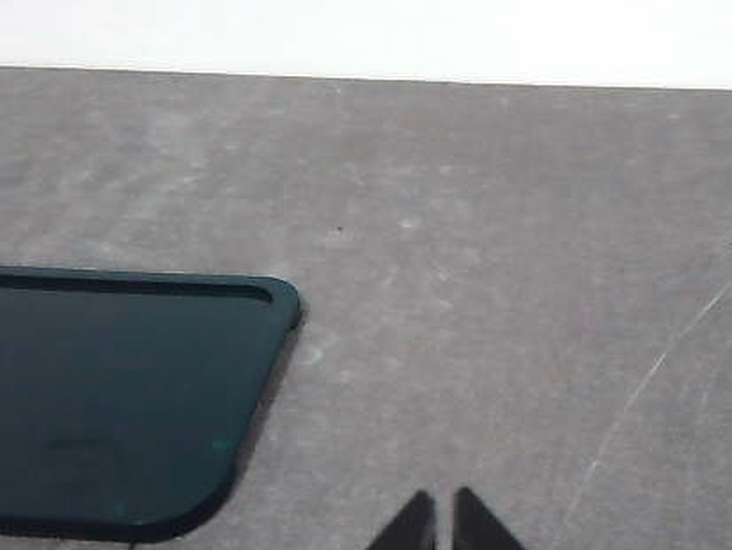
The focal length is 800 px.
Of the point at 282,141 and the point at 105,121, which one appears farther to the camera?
the point at 105,121

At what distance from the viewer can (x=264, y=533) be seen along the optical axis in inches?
10.60

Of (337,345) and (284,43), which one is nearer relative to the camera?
(337,345)

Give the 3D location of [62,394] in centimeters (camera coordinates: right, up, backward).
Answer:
(-12.2, -4.9, -33.5)

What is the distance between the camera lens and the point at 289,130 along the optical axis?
1.969 feet

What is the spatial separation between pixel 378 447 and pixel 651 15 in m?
0.483

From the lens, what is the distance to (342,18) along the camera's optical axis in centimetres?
67.4

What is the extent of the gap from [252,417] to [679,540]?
0.163 m

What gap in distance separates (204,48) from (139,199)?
24.9 cm

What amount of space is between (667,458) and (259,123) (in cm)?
42.1

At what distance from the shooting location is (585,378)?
333 millimetres

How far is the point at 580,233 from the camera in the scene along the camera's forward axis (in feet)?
1.475

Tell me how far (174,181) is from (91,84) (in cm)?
22.7

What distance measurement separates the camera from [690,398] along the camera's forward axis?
1.046 ft

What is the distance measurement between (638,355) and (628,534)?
0.106 meters

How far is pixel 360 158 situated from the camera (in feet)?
1.815

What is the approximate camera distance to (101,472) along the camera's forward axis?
11.53 inches

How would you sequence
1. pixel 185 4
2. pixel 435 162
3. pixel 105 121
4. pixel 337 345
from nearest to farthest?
pixel 337 345 → pixel 435 162 → pixel 105 121 → pixel 185 4

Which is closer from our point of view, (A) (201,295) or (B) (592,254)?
(A) (201,295)

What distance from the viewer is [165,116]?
63.2 centimetres

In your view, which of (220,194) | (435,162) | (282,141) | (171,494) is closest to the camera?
(171,494)

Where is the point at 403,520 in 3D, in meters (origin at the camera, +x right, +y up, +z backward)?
(0.005, -0.033, -0.107)

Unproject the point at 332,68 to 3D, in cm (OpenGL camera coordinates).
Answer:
(-2.8, 17.4, -69.5)
